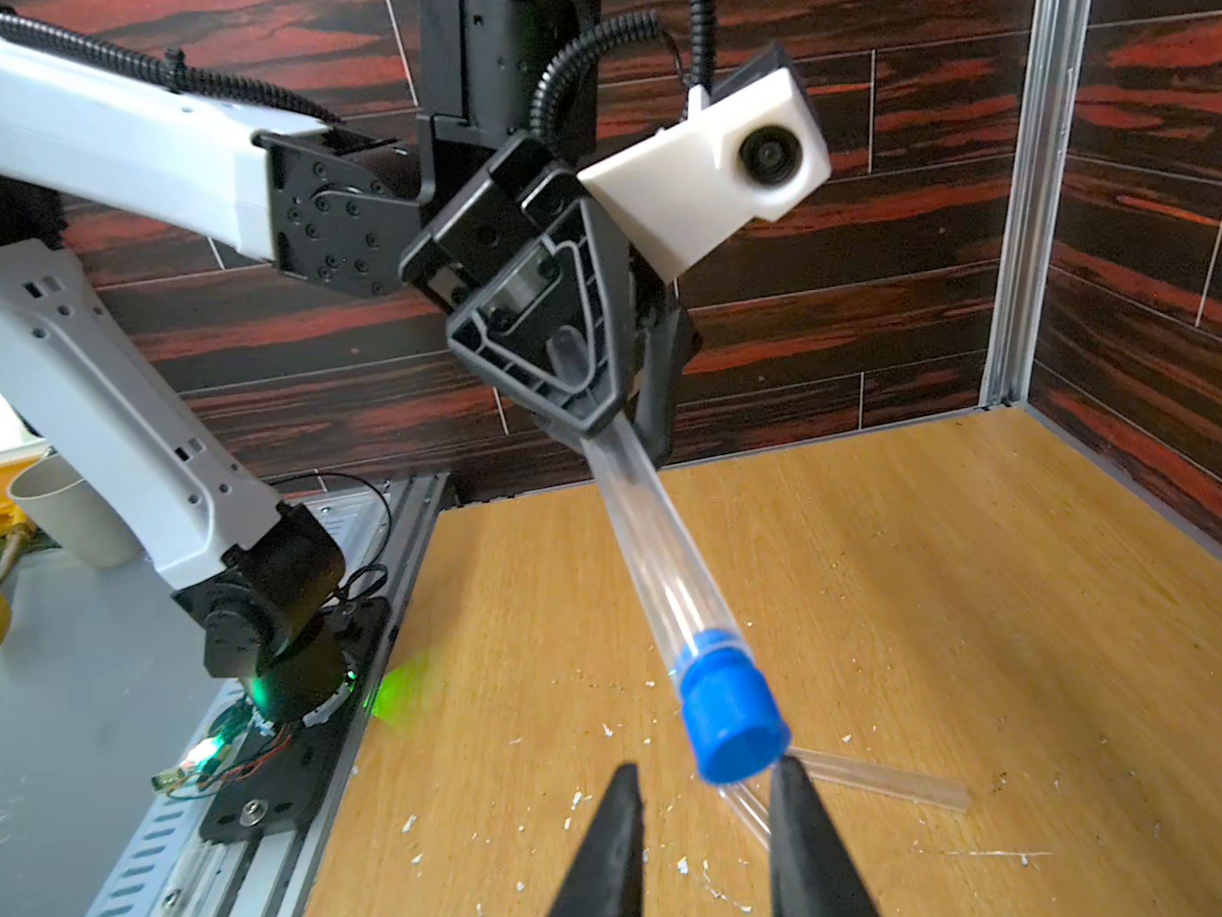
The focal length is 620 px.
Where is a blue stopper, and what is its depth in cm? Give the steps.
Pixel: (739, 734)
Endpoints: (689, 733), (771, 693)
Span in pixels = √((771 - 689)² + (733 - 693)²) = 91 px
Physical span ≈ 1.5 cm
Depth = focal length × physical span / span in pixels = 620 × 1.5 / 91 = 10.2 cm
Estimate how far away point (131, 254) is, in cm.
63.8
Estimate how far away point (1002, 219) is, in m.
0.729
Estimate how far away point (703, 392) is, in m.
0.778
